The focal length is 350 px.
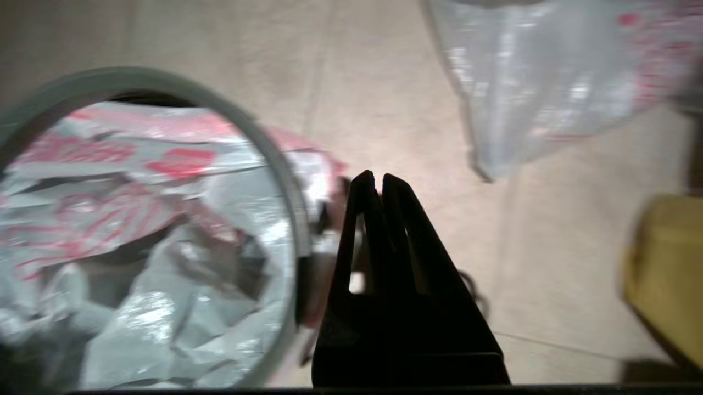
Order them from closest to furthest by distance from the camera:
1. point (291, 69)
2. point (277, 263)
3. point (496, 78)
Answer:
point (277, 263)
point (496, 78)
point (291, 69)

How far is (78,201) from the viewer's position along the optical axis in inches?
10.02

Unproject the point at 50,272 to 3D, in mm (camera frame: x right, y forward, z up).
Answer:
(-215, 251, -52)

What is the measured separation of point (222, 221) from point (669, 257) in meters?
0.479

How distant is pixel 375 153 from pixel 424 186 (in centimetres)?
7.8

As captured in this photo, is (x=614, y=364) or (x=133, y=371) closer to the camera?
(x=133, y=371)

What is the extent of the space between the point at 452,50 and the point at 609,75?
17.3cm

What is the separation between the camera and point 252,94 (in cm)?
49.1

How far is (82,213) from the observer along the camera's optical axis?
255mm

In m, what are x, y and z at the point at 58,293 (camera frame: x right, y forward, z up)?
(-0.207, 0.249, -0.067)

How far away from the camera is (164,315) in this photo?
0.806ft

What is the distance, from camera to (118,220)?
0.839 ft

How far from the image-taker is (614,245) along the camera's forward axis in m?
0.462

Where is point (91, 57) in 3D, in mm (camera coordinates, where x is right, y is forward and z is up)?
(-378, 511, 205)

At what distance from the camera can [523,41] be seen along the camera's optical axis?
39.6cm

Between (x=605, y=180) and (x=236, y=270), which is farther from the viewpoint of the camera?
(x=605, y=180)

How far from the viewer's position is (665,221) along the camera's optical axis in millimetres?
412

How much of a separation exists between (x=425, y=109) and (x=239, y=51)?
0.271 m

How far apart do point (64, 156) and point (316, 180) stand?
0.177m

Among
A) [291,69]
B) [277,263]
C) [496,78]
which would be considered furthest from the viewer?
[291,69]

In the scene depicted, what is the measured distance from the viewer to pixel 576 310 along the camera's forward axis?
0.463 metres

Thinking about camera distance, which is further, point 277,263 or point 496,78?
point 496,78

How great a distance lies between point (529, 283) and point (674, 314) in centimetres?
14.8
